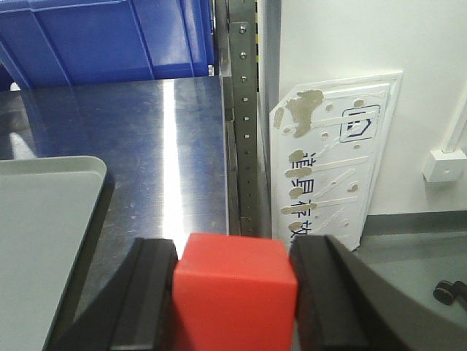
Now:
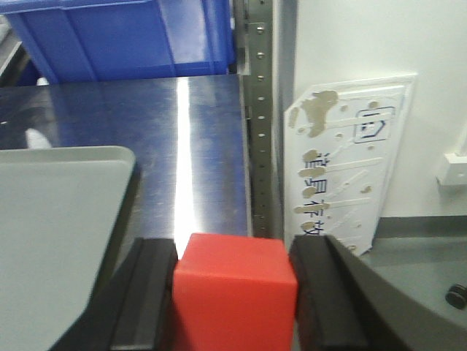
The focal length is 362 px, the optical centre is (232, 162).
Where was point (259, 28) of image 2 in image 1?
[241, 28]
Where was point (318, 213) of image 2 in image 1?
[305, 213]
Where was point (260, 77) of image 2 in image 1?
[243, 77]
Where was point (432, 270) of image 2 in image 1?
[420, 267]
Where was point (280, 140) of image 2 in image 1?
[266, 140]
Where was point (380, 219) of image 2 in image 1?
[367, 217]
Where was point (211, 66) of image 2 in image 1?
[192, 68]
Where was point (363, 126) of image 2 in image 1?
[349, 125]
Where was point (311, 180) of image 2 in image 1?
[298, 181]
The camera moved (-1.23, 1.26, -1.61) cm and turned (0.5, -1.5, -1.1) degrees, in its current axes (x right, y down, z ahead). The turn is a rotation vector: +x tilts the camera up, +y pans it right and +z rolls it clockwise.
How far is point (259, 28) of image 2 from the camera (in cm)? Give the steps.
Match in image 1: (241, 28)
Lens distortion: small
With the camera's turn undone = (241, 28) rotated by (-0.5, 1.5, 1.1) degrees = (253, 32)
Parallax in x = 253 − 259 = -6 px, too small to triangulate
Depth by eye ≈ 68.5 cm
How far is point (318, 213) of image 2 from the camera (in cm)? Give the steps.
Match in image 1: (305, 213)
Lens distortion: small
With the camera's turn undone = (305, 213) rotated by (-0.5, 1.5, 1.1) degrees = (314, 218)
Parallax in y = 218 − 213 = 5 px, too small to triangulate
Depth by eye ≈ 106.3 cm
